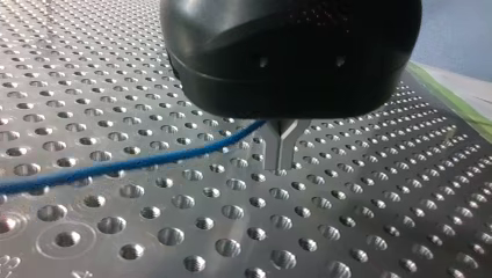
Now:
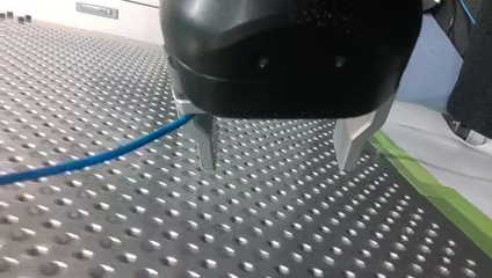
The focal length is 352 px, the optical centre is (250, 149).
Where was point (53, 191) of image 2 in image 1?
[113, 102]
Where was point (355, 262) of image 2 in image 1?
[428, 204]
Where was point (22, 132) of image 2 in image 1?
[89, 56]
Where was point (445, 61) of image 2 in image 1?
out of view
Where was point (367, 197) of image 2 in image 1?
[443, 151]
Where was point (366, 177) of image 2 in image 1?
[442, 135]
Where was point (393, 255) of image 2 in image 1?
[475, 205]
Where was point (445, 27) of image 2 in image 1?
out of view
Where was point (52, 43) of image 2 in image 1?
out of view
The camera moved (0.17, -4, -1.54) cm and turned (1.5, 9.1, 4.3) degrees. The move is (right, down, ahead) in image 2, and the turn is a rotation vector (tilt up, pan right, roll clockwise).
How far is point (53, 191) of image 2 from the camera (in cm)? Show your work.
Same point in image 1: (113, 102)
Lens distortion: small
Corrected for the turn = (113, 102) rotated by (-1.5, -9.1, -4.3) degrees = (41, 121)
Disparity in y = 121 − 191 = -70 px
Pixels from centre = 121 − 149 = -28 px
Depth = (focal length × move down − pixels from centre × move ahead) / disparity = (352 × (-4) − (-28) × (-1.54)) / (-70) = (-1408 − 43.12) / (-70) = -1451.12 / (-70) = 20.7 cm
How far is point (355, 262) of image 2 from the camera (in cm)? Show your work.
Same point in image 1: (428, 204)
Lens distortion: small
Corrected for the turn = (428, 204) rotated by (-1.5, -9.1, -4.3) degrees = (367, 199)
Disparity in y = 199 − 262 = -63 px
Pixels from centre = 199 − 149 = 50 px
Depth = (focal length × move down − pixels from centre × move ahead) / disparity = (352 × (-4) − 50 × (-1.54)) / (-63) = (-1408 − (-77)) / (-63) = -1331 / (-63) = 21.1 cm
